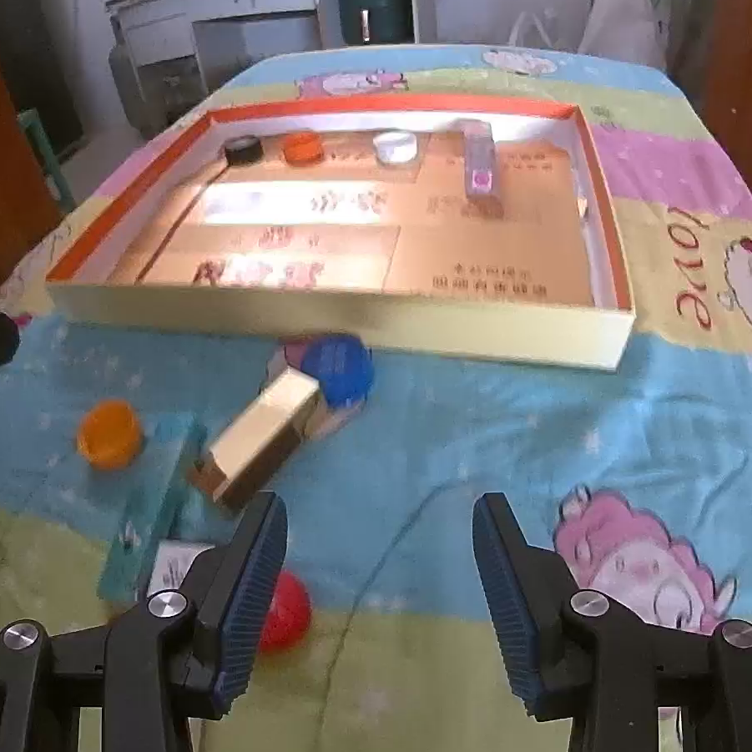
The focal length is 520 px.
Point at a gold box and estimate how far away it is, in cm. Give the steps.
Location: (264, 439)
Edges: (237, 416), (285, 461)
Size in the image = √((285 − 237)² + (461 − 416)²) = 66 px
Real size ≈ 2.4 cm
Distance from the camera = focal length × real size / size in the image = 520 × 2.4 / 66 = 18.9 cm
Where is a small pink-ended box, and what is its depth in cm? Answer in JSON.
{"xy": [481, 168], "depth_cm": 28.5}
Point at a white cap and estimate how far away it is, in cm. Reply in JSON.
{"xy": [396, 147], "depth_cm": 32.8}
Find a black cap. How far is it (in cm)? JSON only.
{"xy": [244, 151], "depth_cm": 36.0}
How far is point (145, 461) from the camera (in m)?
0.198
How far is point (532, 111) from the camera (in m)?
0.331
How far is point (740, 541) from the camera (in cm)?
15.0
